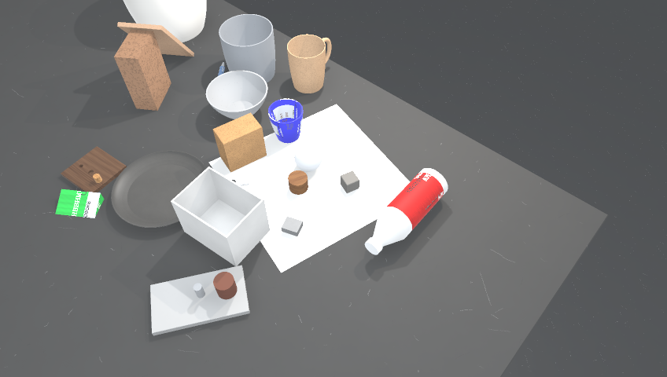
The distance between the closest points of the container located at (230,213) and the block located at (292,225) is 2.3 centimetres.
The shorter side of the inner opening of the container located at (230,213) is 9.0 centimetres.
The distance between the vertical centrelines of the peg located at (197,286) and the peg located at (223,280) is 4.5 centimetres.
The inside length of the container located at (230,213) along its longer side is 12.5 centimetres.
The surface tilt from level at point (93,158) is 0 deg.
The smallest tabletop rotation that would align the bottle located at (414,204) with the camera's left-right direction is 50 deg.
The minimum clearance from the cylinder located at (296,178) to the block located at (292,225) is 6.3 centimetres.
